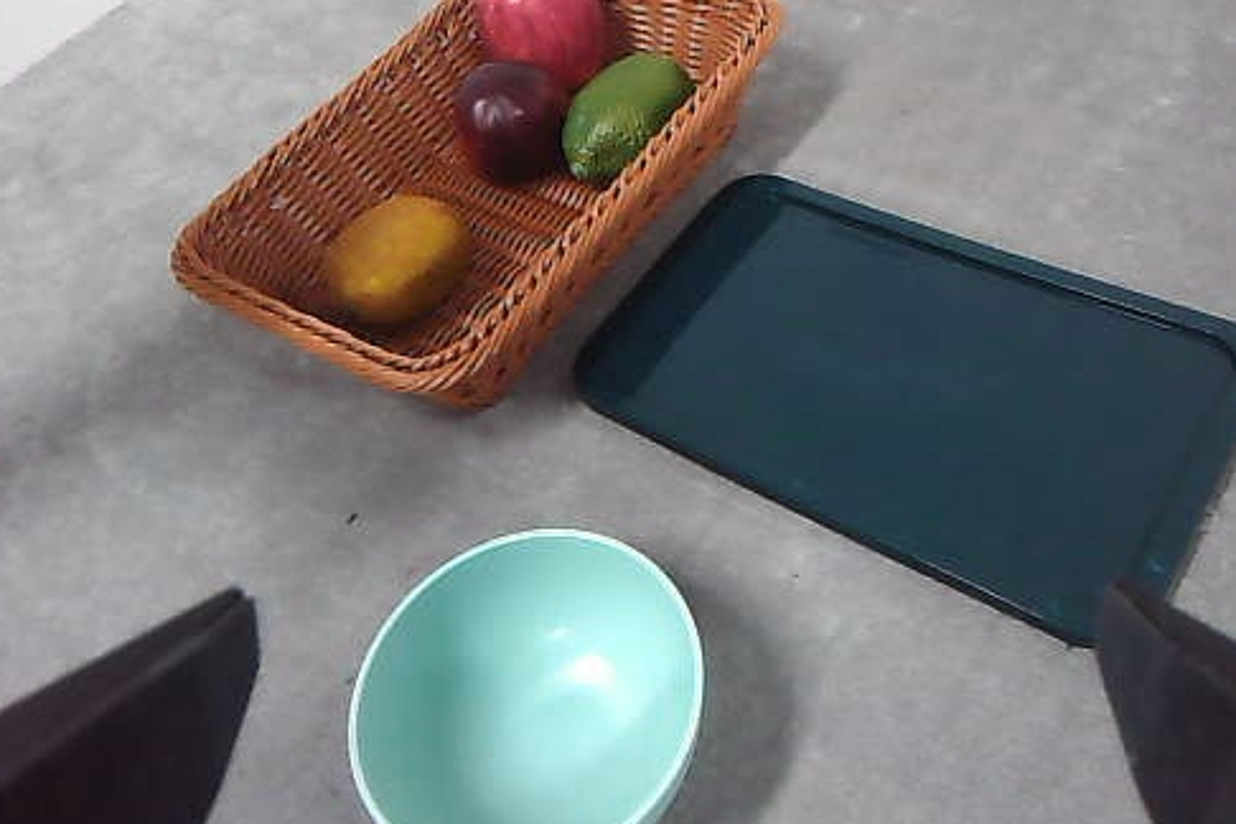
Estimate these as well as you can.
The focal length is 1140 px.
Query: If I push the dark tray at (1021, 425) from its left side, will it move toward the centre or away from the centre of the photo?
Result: away from the centre
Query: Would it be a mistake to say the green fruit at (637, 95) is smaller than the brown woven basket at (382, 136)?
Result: no
